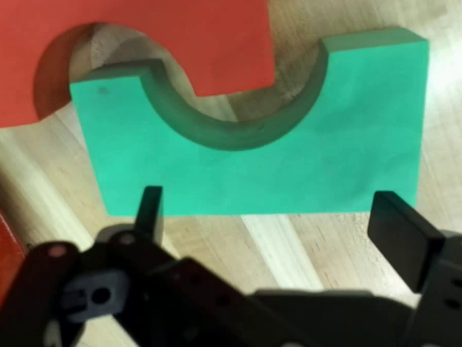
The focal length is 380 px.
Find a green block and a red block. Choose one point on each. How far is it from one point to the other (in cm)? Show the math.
Green block: at (304, 161), depth ~ 17.1 cm
Red block: at (12, 18), depth ~ 16.8 cm
Difference across the image ~ 14.4 cm
Depth difference = 17.1 - 16.8 = 0.3 cm
Total distance = sqrt(difference across the image**2 + depth difference**2) = sqrt(14.4**2 + 0.3**2) = 14.4 cm
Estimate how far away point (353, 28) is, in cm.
17.6
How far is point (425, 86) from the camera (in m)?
0.147
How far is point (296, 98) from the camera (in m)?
0.192
